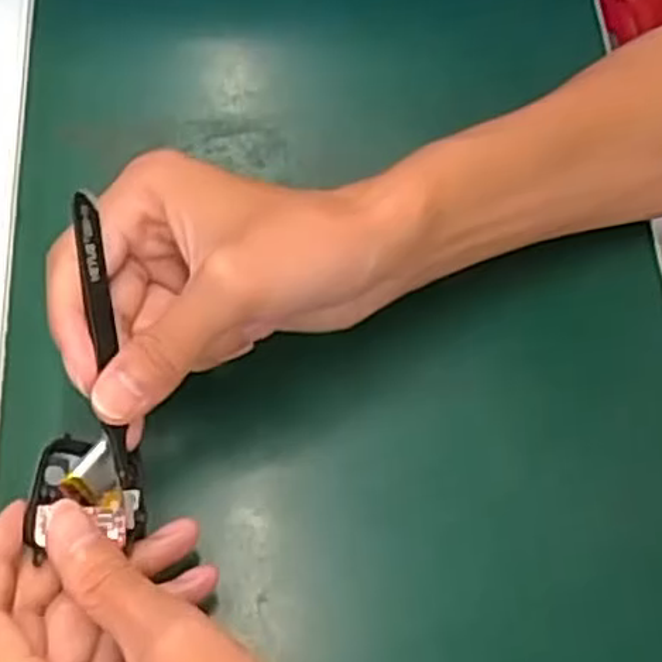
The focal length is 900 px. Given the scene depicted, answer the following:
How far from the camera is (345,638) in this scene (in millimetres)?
338

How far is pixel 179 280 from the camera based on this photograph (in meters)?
0.35

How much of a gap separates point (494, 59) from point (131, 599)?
348 millimetres

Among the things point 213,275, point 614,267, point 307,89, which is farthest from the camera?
point 307,89

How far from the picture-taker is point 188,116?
0.45m

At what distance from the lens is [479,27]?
50.1cm

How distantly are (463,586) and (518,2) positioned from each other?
0.32 meters

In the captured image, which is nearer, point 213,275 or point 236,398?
point 213,275

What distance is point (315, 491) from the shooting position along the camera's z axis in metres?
0.37

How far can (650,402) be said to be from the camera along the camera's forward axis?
406 mm

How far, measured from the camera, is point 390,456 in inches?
15.06

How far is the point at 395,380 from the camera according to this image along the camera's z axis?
1.297 feet

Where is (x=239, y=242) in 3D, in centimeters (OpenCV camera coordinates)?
(-3.2, -3.0, 31.7)

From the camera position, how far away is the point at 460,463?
0.39 m

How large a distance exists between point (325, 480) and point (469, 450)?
0.212ft

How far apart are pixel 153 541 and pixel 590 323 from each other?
8.70 inches

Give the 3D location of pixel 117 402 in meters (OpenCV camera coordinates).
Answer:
(-0.072, 0.024, 0.303)

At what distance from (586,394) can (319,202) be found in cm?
15.3

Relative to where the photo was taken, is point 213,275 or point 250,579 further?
point 250,579

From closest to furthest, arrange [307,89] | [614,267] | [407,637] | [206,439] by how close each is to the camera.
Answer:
[407,637]
[206,439]
[614,267]
[307,89]

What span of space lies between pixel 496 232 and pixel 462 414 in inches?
3.08

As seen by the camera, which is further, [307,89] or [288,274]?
[307,89]

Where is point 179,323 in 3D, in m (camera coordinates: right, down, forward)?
(-0.051, -0.002, 0.307)
